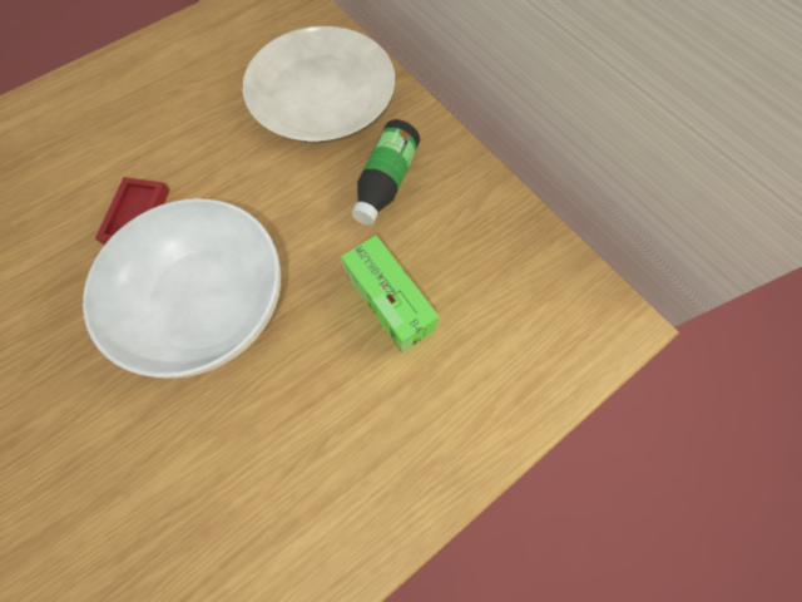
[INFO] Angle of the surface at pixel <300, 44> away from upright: 59°
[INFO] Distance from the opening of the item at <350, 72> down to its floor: 2.1 centimetres
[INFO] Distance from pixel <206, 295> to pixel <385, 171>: 26.9 centimetres
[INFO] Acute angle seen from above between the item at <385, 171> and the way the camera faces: 21°
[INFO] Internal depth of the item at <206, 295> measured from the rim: 5.1 centimetres
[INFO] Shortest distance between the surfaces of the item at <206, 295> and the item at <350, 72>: 13.6 centimetres
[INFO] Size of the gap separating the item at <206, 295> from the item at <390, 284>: 7.0 centimetres
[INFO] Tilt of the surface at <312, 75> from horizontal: 0°
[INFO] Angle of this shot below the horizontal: 70°
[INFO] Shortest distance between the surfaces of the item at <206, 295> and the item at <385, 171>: 10.4 centimetres
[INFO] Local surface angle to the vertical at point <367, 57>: 60°
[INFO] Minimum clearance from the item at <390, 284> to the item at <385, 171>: 3.5 centimetres
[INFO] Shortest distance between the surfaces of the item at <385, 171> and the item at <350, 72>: 2.0 centimetres
